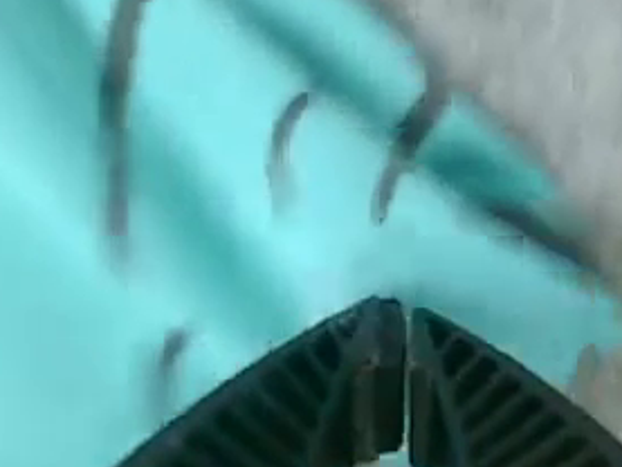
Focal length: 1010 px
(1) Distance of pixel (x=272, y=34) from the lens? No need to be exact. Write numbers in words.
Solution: one hundred forty-one millimetres
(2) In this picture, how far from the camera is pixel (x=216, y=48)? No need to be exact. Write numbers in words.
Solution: one hundred thirty-eight millimetres
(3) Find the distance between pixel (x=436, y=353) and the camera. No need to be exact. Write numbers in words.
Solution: one hundred twenty-one millimetres
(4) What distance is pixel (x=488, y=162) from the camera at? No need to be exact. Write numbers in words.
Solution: one hundred forty-nine millimetres
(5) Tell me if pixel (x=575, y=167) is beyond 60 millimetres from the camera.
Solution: yes
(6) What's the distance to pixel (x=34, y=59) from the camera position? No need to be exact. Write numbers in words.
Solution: one hundred thirty-eight millimetres
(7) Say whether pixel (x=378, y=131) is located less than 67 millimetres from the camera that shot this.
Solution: no
